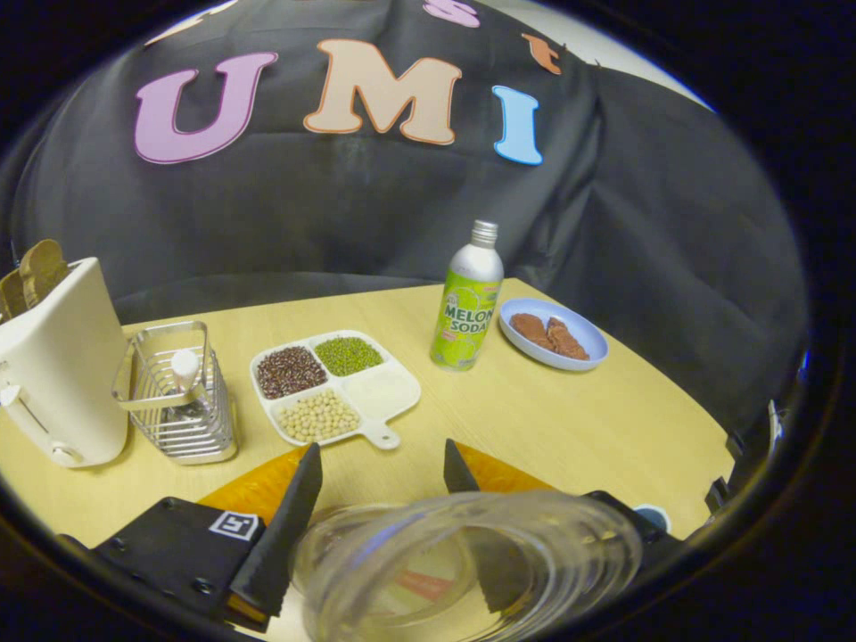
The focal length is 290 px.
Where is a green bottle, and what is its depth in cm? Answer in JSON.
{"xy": [473, 279], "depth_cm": 26.8}
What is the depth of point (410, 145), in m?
0.484
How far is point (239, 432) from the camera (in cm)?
22.5
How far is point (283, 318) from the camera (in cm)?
41.0
